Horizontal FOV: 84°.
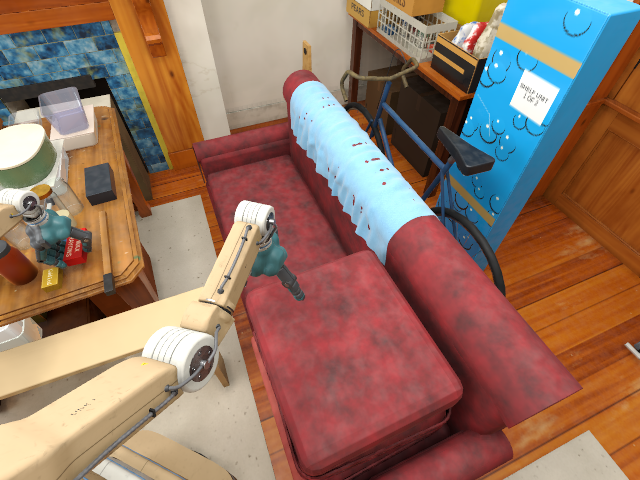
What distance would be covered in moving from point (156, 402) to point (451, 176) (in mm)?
1816

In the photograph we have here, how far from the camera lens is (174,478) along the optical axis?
112.5cm

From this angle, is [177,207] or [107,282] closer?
[107,282]

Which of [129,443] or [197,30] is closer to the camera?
[129,443]

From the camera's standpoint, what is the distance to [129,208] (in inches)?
59.05

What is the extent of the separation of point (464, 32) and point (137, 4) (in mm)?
1799

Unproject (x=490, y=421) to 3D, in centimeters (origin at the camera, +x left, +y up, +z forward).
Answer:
(-50.2, -53.5, 104.8)

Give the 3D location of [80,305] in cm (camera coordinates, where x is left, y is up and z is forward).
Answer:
(120.4, -32.9, 178.9)

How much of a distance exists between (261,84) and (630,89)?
248.4 centimetres

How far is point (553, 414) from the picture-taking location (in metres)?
1.685

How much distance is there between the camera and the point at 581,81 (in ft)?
4.013

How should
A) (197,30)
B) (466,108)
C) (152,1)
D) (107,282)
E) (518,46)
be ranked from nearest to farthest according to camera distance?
(107,282) → (518,46) → (152,1) → (197,30) → (466,108)

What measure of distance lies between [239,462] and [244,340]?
56.6 centimetres

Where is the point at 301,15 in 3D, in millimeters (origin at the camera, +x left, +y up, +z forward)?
(142, 1729, 2740)

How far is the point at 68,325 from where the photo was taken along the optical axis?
171.9 cm

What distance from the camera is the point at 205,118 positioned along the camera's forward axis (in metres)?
2.667

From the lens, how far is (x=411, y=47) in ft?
7.798

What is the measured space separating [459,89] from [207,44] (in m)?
1.607

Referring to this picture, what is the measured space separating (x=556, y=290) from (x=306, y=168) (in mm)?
1652

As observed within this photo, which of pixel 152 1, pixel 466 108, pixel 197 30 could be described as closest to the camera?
pixel 152 1

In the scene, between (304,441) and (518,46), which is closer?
(304,441)

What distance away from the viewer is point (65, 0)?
73.84 inches

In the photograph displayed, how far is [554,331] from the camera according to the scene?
1.953m
